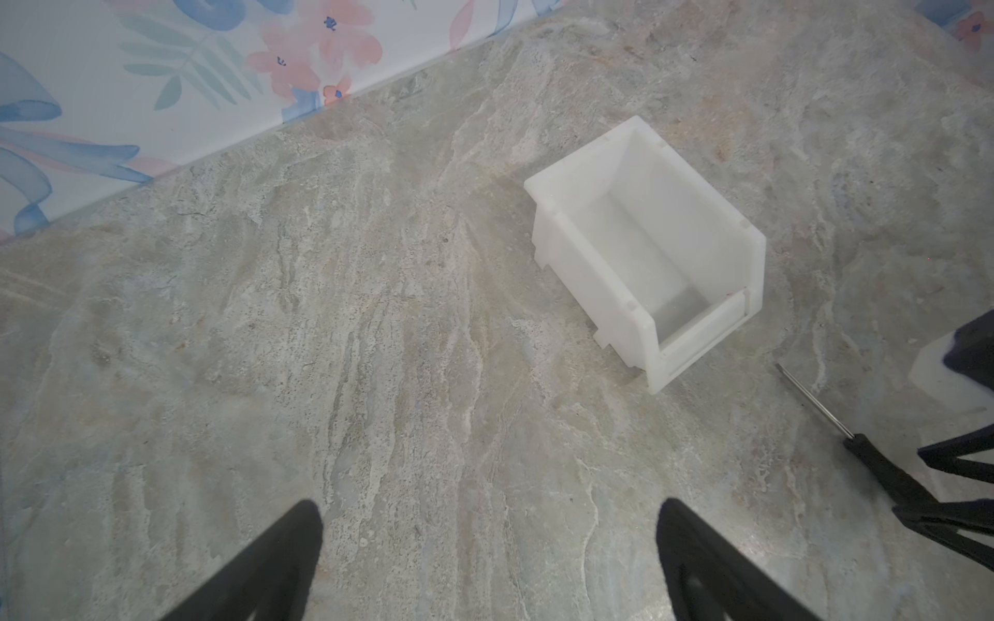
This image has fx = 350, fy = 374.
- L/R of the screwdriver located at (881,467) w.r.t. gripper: right
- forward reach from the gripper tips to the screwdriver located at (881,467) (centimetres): 11.9
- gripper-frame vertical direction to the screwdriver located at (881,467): down
